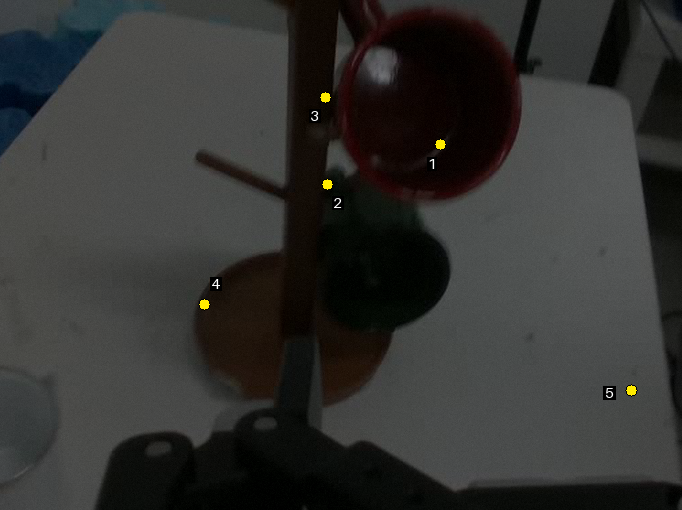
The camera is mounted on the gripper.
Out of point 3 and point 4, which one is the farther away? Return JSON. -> {"estimate": "point 4"}
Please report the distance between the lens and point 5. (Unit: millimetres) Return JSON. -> {"estimate_mm": 615}
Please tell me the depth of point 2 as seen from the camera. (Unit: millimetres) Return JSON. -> {"estimate_mm": 511}
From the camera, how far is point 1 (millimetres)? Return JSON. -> {"estimate_mm": 473}
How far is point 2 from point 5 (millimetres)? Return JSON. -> {"estimate_mm": 291}
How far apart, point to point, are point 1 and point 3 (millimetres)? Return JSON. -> {"estimate_mm": 73}
